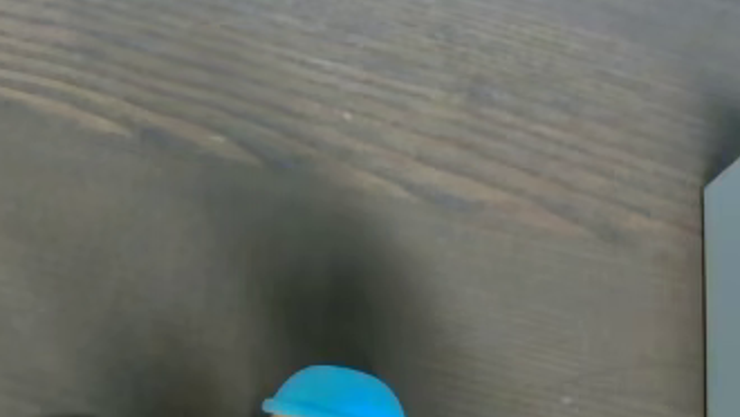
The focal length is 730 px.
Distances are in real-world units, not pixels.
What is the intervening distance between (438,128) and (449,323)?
0.340 feet

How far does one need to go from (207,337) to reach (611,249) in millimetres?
193

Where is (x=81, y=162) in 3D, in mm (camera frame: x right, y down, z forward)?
(-130, -21, 320)

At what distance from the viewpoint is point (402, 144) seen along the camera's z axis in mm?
361

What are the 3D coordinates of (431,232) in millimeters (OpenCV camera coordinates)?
(27, 11, 340)

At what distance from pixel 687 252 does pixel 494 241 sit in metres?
0.10

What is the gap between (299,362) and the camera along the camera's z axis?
294 millimetres

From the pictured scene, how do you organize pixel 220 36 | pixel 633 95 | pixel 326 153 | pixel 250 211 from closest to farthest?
pixel 250 211 → pixel 326 153 → pixel 220 36 → pixel 633 95

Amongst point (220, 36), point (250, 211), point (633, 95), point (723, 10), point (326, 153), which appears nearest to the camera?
point (250, 211)

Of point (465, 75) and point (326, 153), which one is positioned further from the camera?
point (465, 75)

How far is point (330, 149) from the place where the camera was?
13.83 inches

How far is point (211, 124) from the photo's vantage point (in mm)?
345

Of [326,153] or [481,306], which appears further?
[326,153]

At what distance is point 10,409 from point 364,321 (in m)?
0.15

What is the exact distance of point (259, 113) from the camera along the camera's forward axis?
0.35 meters

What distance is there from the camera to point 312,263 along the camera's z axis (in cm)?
31.8

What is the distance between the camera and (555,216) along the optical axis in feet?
1.18

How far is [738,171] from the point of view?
1.176ft

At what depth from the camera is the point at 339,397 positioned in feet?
0.79

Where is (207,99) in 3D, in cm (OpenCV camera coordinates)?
(-7.9, -5.2, 35.1)

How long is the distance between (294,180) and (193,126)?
55 mm

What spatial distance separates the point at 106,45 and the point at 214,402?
18.7 cm

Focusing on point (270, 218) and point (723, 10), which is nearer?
point (270, 218)
